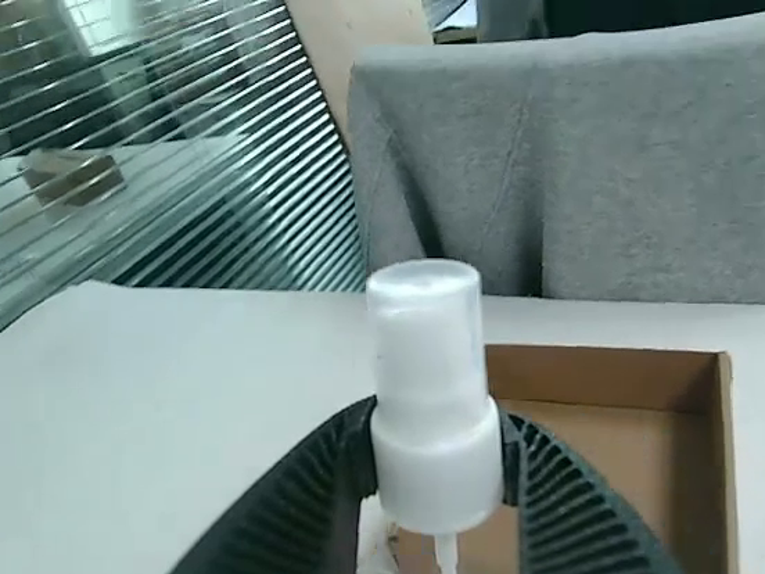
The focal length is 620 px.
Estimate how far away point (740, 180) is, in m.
0.44
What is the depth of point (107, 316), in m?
0.64
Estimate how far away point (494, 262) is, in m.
0.56
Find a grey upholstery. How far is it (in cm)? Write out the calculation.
Position in the image: (624, 167)
Edge pixels: (617, 33), (617, 300)
Size in pixels = 300 - 33 = 267 px
True size ≈ 19.4 cm
Distance = focal length · true size / size in pixels = 620 · 19.4 / 267 = 45.0 cm
